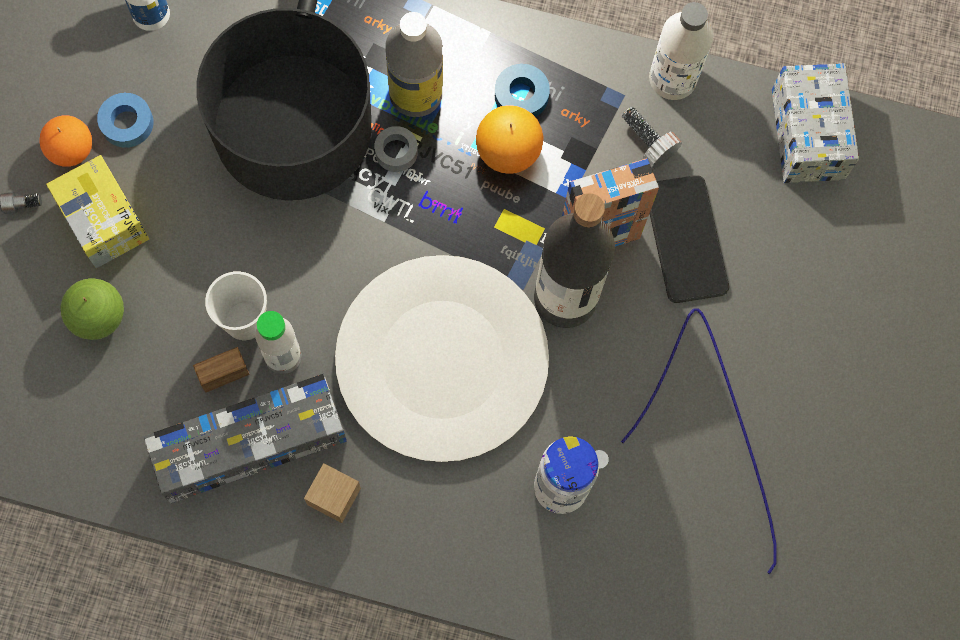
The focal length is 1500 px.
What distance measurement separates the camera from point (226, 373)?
1.71 metres

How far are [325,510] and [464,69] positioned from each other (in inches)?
22.87

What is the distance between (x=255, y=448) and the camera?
1.66m

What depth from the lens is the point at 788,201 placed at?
5.990 ft

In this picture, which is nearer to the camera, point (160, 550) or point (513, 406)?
point (513, 406)

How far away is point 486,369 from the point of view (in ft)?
5.75

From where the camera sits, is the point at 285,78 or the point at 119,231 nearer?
the point at 119,231

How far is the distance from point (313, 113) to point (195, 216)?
19.2 cm

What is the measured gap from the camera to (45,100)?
1840 mm

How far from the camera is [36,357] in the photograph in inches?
68.78

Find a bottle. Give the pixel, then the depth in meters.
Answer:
(574, 264), 1.578 meters

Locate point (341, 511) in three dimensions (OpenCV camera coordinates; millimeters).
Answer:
(-153, 212, 1660)

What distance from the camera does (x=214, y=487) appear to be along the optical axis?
5.591 ft

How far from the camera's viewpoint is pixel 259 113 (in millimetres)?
1837

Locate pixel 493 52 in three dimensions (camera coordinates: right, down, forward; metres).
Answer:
(0.017, -0.335, 1.873)

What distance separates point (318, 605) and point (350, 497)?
2.863 feet

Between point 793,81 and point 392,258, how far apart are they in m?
0.53
